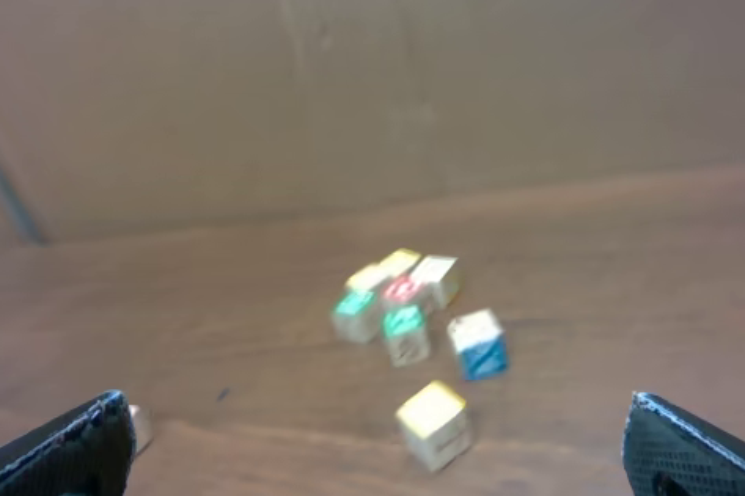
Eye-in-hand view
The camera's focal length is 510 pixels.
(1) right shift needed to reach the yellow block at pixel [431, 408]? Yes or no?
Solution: yes
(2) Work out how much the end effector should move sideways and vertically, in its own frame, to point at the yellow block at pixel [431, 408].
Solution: right 3.1 cm / down 14.5 cm
